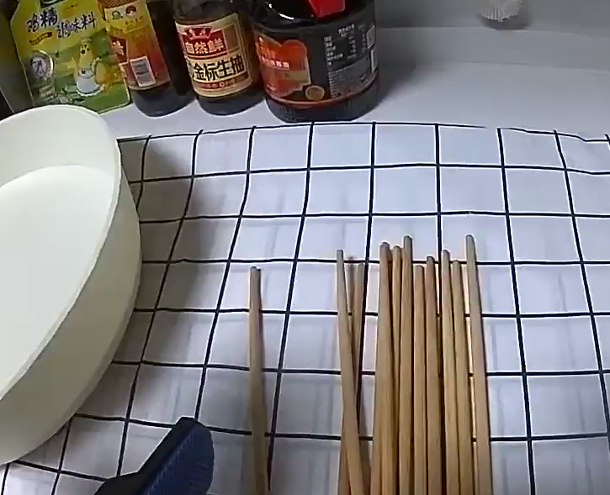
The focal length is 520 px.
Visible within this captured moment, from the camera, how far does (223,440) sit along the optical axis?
274 millimetres

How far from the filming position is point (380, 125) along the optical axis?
37.6 cm

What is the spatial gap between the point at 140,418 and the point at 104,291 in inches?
3.08

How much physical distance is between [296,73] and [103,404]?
0.270m

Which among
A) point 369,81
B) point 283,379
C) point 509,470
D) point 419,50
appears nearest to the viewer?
point 509,470

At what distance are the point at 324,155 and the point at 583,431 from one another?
0.257 m

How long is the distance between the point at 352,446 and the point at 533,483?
0.320 feet

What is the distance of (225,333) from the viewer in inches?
12.43

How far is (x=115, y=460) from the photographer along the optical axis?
0.276m

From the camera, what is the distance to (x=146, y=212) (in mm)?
395

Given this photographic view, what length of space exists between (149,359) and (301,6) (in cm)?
26.1

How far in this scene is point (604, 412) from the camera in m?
0.240

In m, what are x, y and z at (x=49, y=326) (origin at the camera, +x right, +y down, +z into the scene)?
(-0.175, 0.048, 0.317)

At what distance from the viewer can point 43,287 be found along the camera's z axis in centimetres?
33.8

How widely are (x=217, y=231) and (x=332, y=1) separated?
18.1cm

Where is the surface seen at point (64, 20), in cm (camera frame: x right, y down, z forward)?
(-25.7, -23.0, 45.4)

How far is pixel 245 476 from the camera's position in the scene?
259 millimetres

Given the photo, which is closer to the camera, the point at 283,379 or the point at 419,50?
the point at 283,379

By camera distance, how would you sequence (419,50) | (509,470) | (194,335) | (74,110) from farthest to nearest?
(419,50)
(74,110)
(194,335)
(509,470)

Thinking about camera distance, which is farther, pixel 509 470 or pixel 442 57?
pixel 442 57

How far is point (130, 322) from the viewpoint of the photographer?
1.097 ft

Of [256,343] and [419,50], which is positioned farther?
[419,50]

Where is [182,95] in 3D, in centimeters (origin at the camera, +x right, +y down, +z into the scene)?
(-12.1, -14.4, 47.0)
